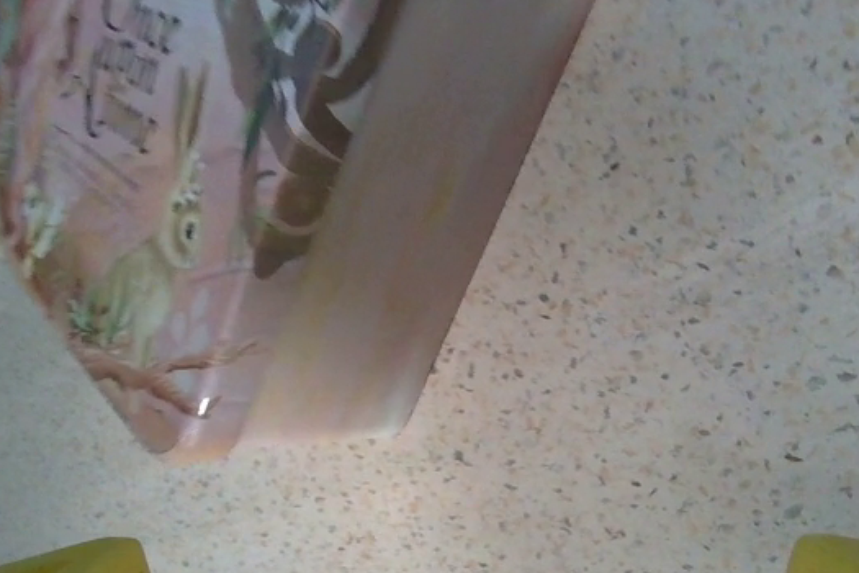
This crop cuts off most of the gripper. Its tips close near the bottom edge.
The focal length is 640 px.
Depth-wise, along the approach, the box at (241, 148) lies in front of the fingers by 9 centimeters.
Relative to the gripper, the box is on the left.
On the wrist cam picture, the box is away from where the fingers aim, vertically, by 4 centimeters up.
